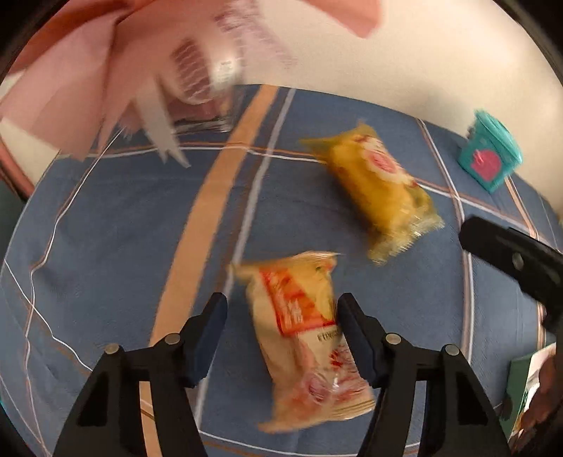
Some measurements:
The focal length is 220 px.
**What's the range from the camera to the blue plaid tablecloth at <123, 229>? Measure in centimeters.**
14.9 centimeters.

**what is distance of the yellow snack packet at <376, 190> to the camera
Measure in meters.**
0.122 meters.

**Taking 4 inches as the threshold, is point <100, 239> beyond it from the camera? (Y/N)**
Y.

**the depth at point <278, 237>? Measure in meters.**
0.149 meters.

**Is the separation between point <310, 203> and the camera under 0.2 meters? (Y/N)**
Y.

